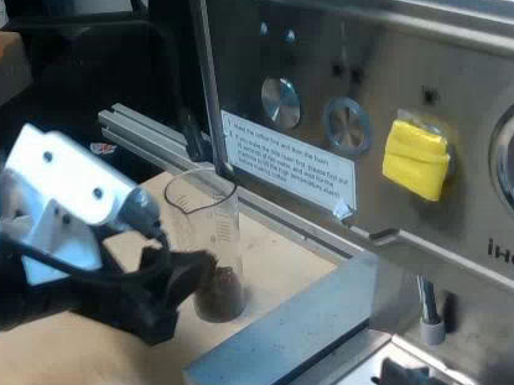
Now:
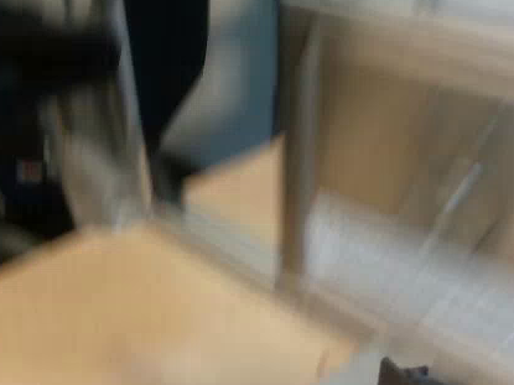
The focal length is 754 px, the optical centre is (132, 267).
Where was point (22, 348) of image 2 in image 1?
hidden
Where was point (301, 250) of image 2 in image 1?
[222, 132]
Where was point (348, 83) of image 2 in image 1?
[223, 12]
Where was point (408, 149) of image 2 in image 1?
[258, 50]
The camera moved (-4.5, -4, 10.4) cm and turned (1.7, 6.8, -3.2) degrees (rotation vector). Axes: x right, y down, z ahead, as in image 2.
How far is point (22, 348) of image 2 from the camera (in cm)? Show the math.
Match in image 1: hidden, so can't triangulate
Depth ~ 55.6 cm
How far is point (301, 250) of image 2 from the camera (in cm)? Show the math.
Match in image 1: (222, 132)
Lens distortion: small
Corrected for the turn = (222, 132) rotated by (-1.7, -6.8, 3.2) degrees = (139, 159)
Parallax in x = 139 - 301 = -162 px
Pixels from centre = 139 - 132 = 7 px
Depth = (focal length * move right - pixels from centre * move ahead) / parallax = (754 * (-4.5) - 7 * 10.4) / (-162) = (-3393 - 72.8) / (-162) = -3465.8 / (-162) = 21.4 cm
